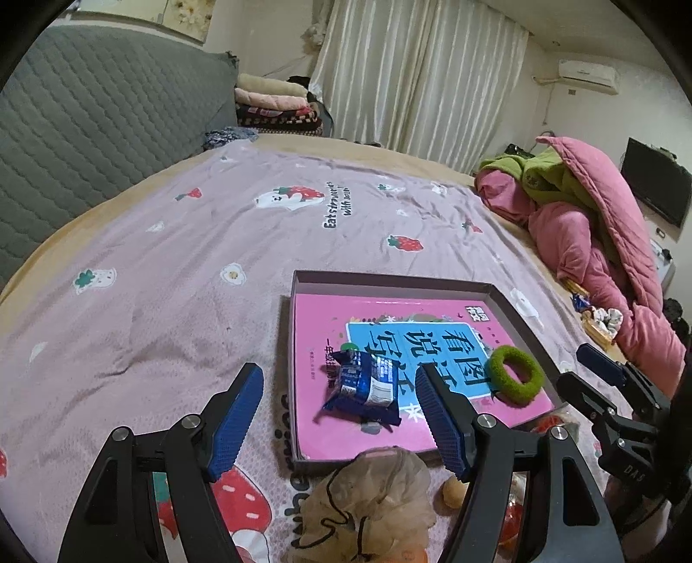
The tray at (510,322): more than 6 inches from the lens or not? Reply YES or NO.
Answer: YES.
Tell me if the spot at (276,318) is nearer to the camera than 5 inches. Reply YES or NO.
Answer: NO.
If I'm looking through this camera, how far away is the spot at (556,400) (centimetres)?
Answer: 22.1 centimetres.
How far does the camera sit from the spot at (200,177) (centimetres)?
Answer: 56.2 centimetres.
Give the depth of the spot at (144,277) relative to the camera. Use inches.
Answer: 11.0 inches.
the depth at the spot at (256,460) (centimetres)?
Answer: 16.2 centimetres.
